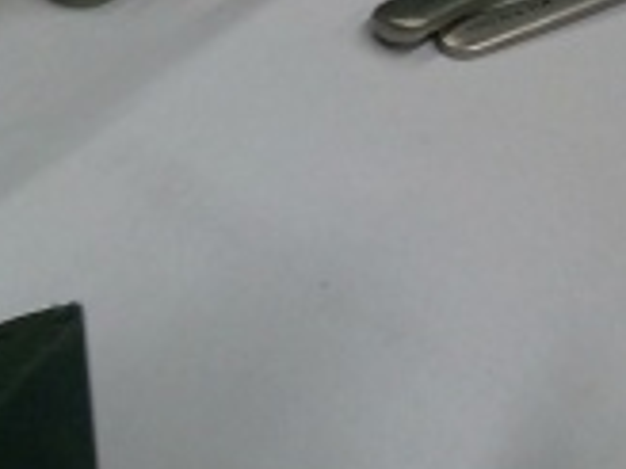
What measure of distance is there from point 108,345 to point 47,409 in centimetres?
6.9

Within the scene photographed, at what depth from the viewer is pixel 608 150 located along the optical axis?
20.0 centimetres

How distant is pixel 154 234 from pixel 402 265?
5.1 cm

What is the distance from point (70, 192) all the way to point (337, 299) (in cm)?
6.0

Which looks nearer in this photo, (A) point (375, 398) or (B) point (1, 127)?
(A) point (375, 398)

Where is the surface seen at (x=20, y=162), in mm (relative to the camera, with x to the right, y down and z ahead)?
(-62, -15, 179)

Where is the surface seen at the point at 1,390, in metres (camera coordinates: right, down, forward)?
(-0.028, 0.014, 0.076)

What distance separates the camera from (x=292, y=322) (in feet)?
0.517

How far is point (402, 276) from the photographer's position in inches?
6.60

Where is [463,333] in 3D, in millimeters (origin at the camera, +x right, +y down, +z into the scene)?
(29, 19, 159)

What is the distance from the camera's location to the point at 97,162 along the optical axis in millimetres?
181

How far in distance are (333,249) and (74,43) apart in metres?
0.087

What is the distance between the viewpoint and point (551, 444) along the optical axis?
145 mm

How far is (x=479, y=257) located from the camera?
0.173m

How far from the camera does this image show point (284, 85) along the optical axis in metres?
0.204

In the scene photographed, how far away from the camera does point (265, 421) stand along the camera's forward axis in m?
0.143

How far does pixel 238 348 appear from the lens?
0.501 ft

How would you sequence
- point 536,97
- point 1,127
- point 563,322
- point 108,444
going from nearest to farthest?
1. point 108,444
2. point 563,322
3. point 1,127
4. point 536,97

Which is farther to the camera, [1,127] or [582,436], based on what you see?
[1,127]

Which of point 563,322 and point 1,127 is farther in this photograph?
point 1,127

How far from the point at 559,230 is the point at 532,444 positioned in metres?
0.055

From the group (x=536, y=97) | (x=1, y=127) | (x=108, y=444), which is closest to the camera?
(x=108, y=444)

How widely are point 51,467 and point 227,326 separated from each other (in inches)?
2.91
